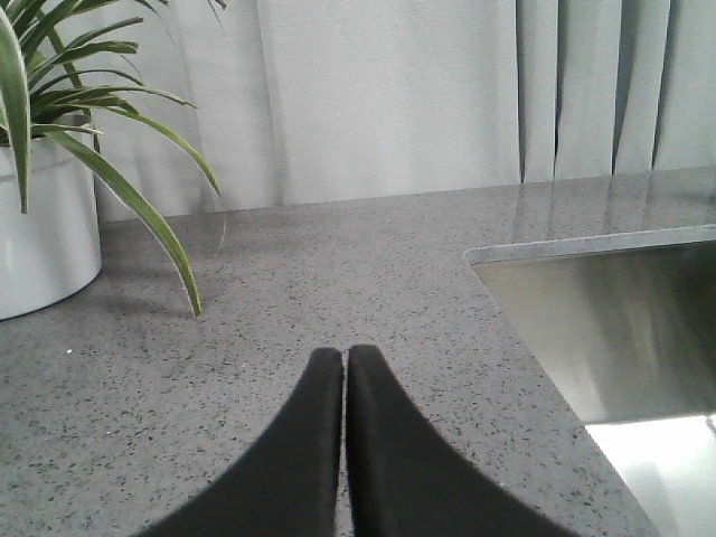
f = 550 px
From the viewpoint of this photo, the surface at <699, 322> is 52.6 cm away.
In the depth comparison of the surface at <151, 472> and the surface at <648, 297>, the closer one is the surface at <151, 472>.
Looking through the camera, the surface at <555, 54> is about 60.6 cm away.
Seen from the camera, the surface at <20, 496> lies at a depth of 26.0 cm.
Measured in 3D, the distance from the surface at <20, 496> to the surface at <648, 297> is 51.3 cm.
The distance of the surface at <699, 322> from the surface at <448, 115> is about 32.7 cm.
